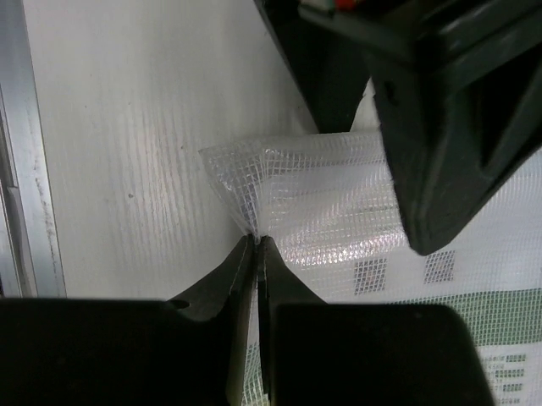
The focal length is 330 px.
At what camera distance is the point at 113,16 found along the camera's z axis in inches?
6.37

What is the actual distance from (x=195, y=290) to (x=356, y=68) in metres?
0.130

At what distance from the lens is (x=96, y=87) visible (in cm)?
16.7

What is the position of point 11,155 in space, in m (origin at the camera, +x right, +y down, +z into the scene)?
(-0.134, -0.027, 0.168)

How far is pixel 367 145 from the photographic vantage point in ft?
0.587

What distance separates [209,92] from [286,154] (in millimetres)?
52

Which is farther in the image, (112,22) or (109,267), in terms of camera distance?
(109,267)

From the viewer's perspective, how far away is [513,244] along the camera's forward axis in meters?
0.206

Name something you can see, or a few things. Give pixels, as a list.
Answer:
- mesh (330,212)

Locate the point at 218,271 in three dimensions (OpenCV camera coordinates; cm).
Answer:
(-1.6, 1.9, 10.0)

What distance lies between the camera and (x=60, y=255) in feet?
0.590

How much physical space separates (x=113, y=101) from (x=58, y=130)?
1.27 inches

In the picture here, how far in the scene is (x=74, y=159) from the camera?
0.172 meters

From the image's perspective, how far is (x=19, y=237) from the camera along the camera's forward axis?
0.577 ft

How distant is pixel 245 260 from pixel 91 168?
11.2cm

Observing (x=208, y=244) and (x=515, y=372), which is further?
(x=515, y=372)

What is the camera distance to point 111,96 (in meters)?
0.168
